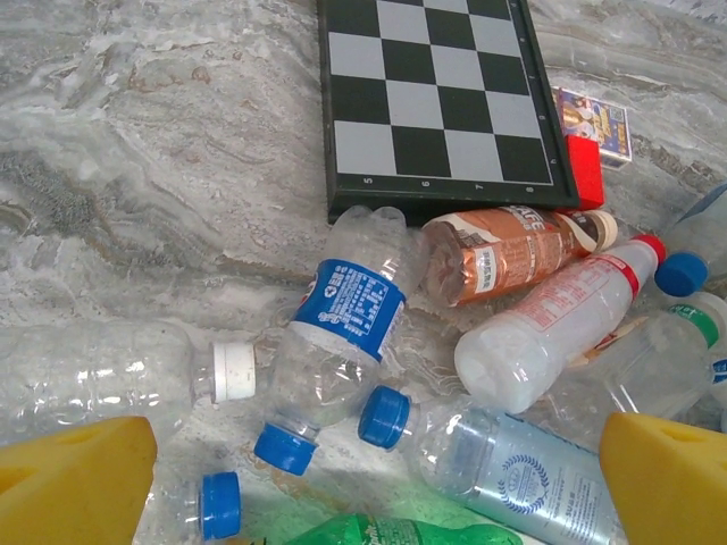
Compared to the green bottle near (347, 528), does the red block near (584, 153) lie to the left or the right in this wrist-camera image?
right
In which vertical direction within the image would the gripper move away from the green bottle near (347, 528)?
up
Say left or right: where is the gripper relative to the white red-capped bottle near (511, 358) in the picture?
left
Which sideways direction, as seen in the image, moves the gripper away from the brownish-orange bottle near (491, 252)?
left
